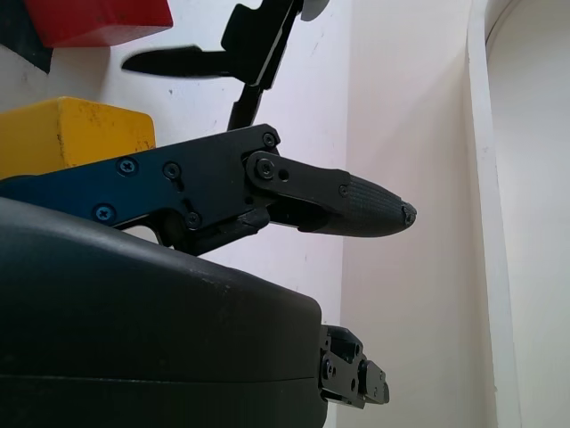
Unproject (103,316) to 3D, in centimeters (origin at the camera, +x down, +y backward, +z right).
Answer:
(1.6, -5.3, -2.9)

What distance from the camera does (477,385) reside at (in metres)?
0.50

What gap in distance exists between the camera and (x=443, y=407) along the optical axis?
1.697 feet

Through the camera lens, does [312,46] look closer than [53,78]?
No

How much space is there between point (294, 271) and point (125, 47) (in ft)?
0.94

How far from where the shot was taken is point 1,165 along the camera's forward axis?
0.449 ft

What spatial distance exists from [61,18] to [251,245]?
223mm

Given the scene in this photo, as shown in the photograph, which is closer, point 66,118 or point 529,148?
point 66,118

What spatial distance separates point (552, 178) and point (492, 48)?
28.7 centimetres

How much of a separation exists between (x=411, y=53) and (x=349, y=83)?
13.6 cm

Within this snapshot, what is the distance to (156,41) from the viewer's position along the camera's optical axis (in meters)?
0.23

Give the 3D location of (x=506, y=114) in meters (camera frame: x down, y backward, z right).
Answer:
(-0.185, -0.640, 0.394)

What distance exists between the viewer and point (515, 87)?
644 millimetres

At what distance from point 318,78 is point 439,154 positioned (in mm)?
265

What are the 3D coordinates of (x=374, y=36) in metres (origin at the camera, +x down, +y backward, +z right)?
(-0.378, -0.736, 0.173)

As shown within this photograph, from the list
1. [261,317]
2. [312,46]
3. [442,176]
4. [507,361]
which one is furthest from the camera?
[442,176]

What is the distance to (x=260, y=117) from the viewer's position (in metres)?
0.36

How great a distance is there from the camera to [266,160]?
0.09 m

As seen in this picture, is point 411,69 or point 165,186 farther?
point 411,69

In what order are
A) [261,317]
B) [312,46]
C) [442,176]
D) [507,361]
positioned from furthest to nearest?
1. [442,176]
2. [312,46]
3. [507,361]
4. [261,317]

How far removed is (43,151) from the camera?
0.13 m

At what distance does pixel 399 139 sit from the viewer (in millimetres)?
665
